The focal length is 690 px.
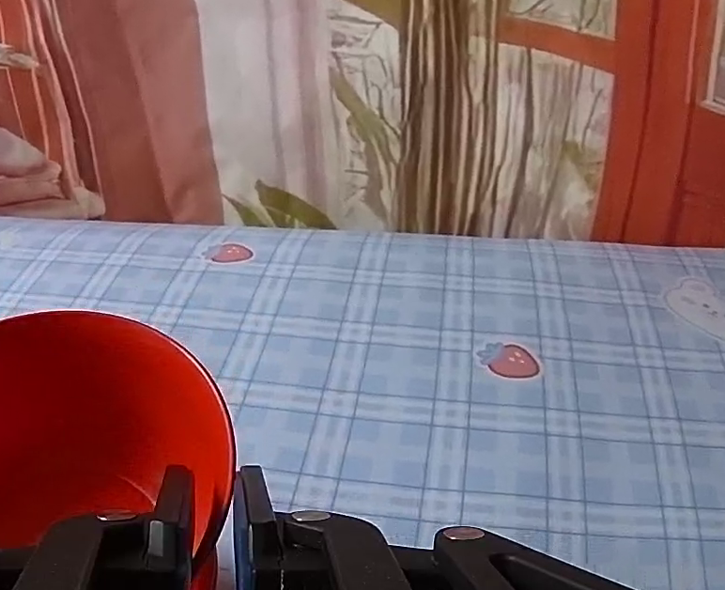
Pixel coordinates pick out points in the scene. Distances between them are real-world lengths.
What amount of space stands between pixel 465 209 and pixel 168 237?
0.714 ft

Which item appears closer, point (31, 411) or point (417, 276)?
point (31, 411)

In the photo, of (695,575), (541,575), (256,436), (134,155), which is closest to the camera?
(541,575)

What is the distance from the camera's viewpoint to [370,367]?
0.348 metres

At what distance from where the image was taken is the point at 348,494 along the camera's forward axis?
0.936ft

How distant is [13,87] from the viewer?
522 mm

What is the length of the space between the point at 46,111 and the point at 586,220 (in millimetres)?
439

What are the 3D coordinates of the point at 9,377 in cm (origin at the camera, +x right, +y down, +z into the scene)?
(-10.0, 2.3, 18.2)

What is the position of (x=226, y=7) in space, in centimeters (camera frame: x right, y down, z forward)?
(-8.9, -20.3, 46.2)

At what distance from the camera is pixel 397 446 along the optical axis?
0.306 meters

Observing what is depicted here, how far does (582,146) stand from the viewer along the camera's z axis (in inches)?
18.01

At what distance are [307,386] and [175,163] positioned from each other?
292 mm

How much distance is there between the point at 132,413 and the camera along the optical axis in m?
0.185

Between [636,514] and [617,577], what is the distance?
33mm

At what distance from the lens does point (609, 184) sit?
46.6cm

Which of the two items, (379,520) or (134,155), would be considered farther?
(134,155)

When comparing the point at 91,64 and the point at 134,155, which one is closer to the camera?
the point at 91,64

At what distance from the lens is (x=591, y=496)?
282 millimetres

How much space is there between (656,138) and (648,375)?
7.13 inches

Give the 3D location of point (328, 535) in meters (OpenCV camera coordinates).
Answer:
(-0.004, 0.033, 0.094)

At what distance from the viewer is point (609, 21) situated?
411 millimetres

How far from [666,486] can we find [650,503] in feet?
0.043

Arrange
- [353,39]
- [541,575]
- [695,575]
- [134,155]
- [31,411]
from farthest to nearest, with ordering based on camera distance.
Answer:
1. [134,155]
2. [353,39]
3. [695,575]
4. [31,411]
5. [541,575]
